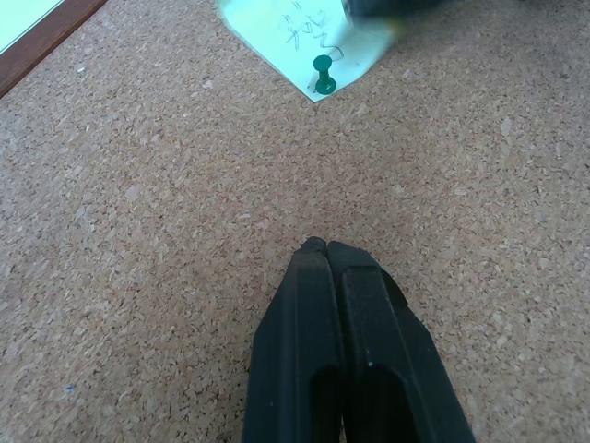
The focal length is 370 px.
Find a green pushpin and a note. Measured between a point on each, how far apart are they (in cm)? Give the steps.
Green pushpin: at (326, 83), depth ≈ 13.5 cm
Note: at (289, 32), depth ≈ 15.5 cm
Offset across the image ≈ 3.3 cm
Depth offset = 15.5 − 13.5 = 2.0 cm
Straight-line distance = √(offset across the image² + depth offset²) = √(3.3² + 2.0²) = 3.9 cm
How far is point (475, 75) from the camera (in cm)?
13.7
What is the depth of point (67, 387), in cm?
9.5
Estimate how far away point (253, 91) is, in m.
0.140
